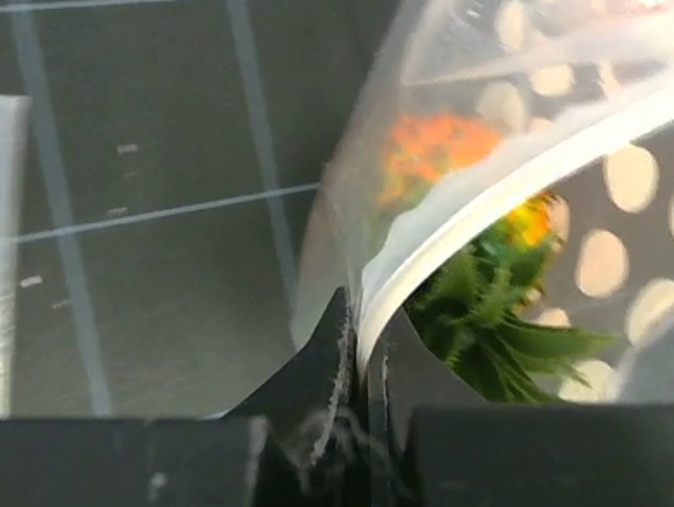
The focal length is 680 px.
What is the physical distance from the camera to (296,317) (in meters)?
0.37

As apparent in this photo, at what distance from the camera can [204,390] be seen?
355 mm

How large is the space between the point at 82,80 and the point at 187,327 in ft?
0.43

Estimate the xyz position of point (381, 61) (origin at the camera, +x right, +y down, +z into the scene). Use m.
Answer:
(0.025, -0.108, 0.378)

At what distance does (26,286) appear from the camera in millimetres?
328

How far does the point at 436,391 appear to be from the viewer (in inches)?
3.56

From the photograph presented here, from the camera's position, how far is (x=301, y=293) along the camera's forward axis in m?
0.37

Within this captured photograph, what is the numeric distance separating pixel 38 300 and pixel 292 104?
6.30 inches

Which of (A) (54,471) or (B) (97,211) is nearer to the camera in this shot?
(A) (54,471)

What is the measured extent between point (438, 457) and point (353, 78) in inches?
14.12

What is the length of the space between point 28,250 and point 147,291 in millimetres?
58

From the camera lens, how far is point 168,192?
0.35 meters

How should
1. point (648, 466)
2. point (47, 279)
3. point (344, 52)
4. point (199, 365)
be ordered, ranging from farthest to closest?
point (344, 52) → point (199, 365) → point (47, 279) → point (648, 466)

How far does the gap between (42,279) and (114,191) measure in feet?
0.17

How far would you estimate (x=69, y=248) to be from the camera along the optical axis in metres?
0.33

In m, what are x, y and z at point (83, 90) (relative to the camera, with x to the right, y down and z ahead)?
(-0.123, -0.079, 0.334)

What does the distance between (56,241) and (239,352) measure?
105 millimetres

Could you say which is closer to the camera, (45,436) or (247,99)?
(45,436)

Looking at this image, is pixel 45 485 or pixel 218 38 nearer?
pixel 45 485

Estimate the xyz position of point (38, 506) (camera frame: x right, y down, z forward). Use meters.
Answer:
(-0.014, 0.012, 0.033)

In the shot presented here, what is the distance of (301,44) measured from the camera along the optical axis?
369 millimetres

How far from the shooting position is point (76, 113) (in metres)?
0.33

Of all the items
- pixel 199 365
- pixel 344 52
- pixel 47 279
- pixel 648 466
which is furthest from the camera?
pixel 344 52
